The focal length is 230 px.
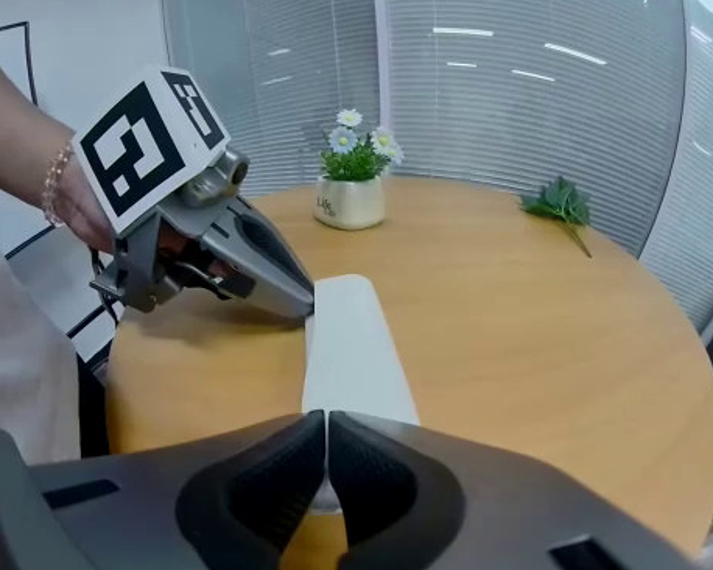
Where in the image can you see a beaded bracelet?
[49,195]

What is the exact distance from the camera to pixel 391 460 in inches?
2.49

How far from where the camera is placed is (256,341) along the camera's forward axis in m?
0.190

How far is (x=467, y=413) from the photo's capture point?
0.478ft

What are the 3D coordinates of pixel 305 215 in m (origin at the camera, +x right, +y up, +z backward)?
(-0.100, 0.141, -0.457)

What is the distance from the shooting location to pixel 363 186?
1.165 ft

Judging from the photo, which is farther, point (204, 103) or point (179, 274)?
point (179, 274)

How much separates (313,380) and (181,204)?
0.433ft

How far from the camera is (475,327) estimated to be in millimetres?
212

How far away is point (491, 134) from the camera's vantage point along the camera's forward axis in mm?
680

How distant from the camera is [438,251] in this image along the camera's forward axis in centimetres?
33.4

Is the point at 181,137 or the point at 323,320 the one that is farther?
the point at 323,320

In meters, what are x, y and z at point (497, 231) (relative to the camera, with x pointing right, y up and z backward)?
(0.263, 0.099, -0.409)

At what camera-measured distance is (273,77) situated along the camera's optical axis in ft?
2.502

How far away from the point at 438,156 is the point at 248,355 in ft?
2.899

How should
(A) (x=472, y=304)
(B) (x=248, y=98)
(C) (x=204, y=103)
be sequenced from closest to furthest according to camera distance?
(C) (x=204, y=103) → (A) (x=472, y=304) → (B) (x=248, y=98)

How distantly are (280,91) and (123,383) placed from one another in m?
1.124

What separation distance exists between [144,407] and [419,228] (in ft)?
1.425
